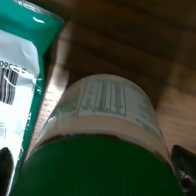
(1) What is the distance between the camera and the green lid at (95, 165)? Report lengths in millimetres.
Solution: 56 mm
